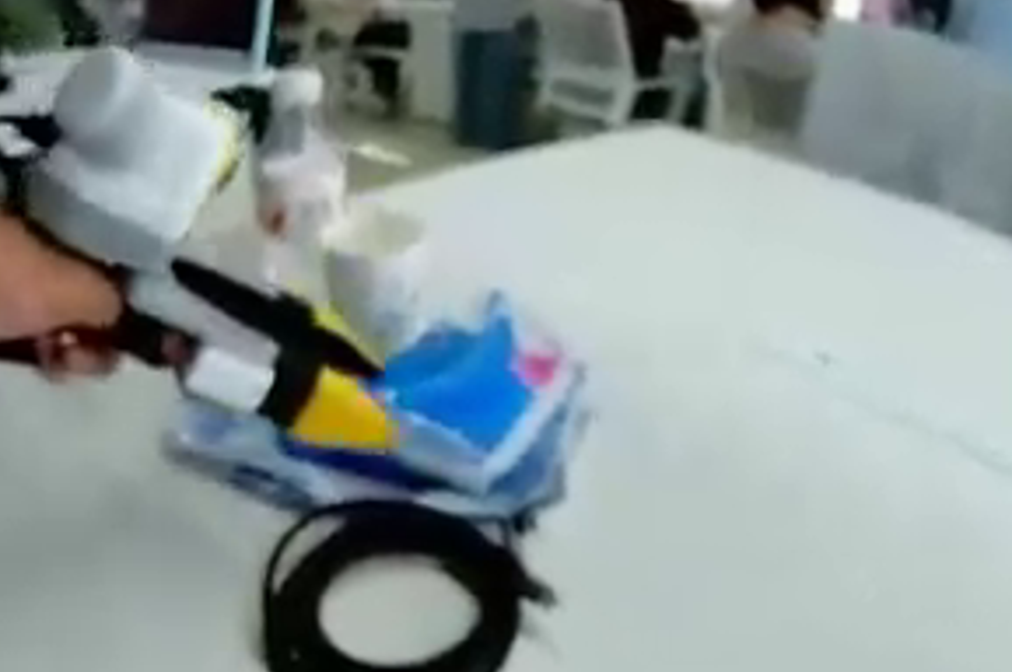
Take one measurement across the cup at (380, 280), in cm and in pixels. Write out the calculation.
Real size ≈ 5.9 cm
Edge pixels: (327, 280), (421, 280)
Apparent size = 421 - 327 = 94 px
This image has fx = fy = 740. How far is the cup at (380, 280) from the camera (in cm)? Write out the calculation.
Distance from the camera = focal length · real size / apparent size = 740 · 5.9 / 94 = 46.4 cm
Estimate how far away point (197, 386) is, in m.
0.292
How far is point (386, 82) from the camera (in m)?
4.350
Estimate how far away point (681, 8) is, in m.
2.709
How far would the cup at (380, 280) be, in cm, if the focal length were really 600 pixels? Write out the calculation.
Distance from the camera = focal length · real size / apparent size = 600 · 5.9 / 94 = 37.7 cm
